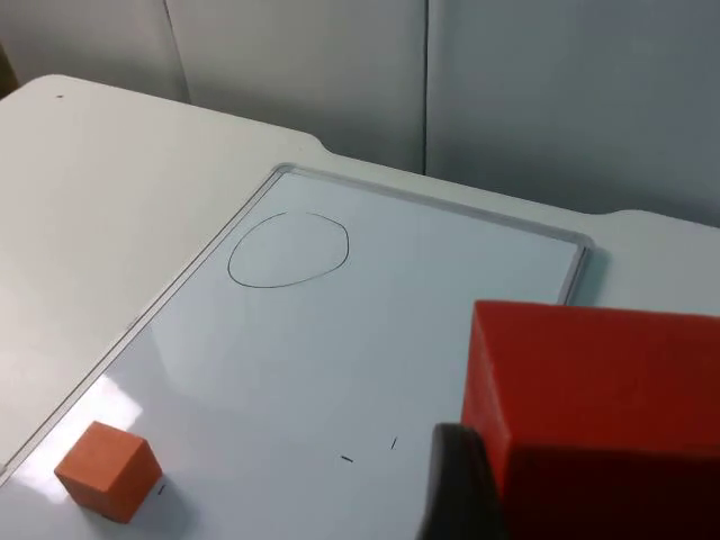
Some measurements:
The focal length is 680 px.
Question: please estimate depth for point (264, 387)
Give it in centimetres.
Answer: 62.3 cm

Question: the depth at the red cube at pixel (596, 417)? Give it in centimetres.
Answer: 9.4 cm

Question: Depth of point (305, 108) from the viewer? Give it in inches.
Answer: 38.0 in

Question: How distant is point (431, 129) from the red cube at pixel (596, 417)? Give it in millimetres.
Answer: 825 mm

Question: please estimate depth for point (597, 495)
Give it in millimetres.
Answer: 91 mm

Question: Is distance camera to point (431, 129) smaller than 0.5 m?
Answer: No

